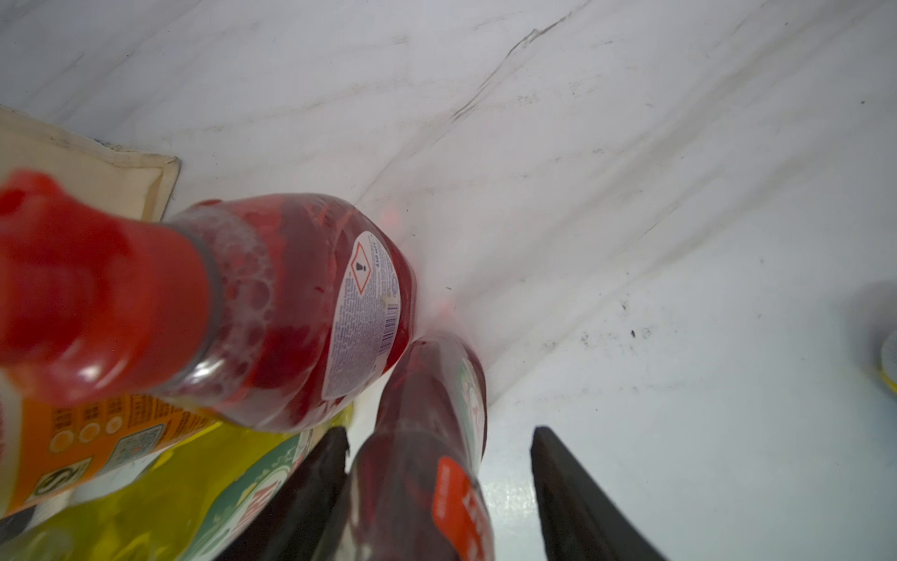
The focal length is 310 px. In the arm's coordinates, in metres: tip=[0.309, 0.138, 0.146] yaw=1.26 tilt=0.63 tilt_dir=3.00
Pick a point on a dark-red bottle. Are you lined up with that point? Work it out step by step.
Dark-red bottle: at (241, 310)
Going straight down, the gripper lands at: (439, 447)
Error right in the picture ≈ -0.038 m
Error up in the picture ≈ 0.037 m
Picture right, in the arm's axes = (cos(yaw), sin(yaw)) = (cos(1.26), sin(1.26)) = (0.306, 0.952)
Picture up, in the arm's axes = (-sin(yaw), cos(yaw)) = (-0.952, 0.306)
Move = error right × picture right + error up × picture up = -0.038 × (0.306, 0.952) + 0.037 × (-0.952, 0.306) = (-0.047, -0.025) m
Target = tip + move = (0.309, 0.138) + (-0.047, -0.025) = (0.262, 0.113) m
Length of the move = √((-0.047)² + (-0.025)²) = 0.053 m
Lined up (within 0.02 m)? 0.053 ≥ 0.02, so no
